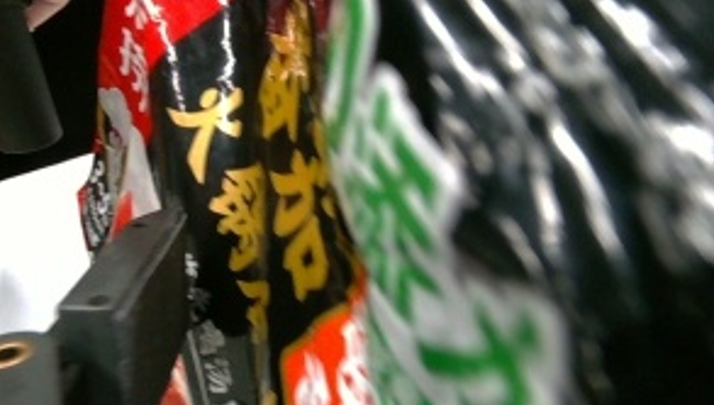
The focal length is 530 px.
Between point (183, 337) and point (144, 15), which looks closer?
point (183, 337)

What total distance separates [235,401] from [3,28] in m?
0.14

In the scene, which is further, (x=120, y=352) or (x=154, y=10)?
(x=154, y=10)

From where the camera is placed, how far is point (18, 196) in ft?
1.31

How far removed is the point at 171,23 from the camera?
0.12 m

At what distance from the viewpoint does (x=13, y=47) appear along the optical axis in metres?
0.17

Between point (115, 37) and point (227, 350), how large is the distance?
3.48 inches

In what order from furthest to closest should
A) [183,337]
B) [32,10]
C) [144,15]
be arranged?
[32,10]
[144,15]
[183,337]

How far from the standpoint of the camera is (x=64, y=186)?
0.41 m

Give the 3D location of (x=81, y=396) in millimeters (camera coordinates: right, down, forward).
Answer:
(-38, 27, 68)

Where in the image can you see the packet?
[325, 215]

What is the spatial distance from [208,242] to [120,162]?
2.45 inches

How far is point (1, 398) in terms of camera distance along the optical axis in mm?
56

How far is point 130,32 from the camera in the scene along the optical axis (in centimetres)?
13.0

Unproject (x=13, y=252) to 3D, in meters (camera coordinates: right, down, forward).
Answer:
(-0.236, 0.034, 0.337)

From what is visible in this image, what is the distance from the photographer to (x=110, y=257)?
86 millimetres

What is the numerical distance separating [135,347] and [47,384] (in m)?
0.01

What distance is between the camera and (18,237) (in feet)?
1.15
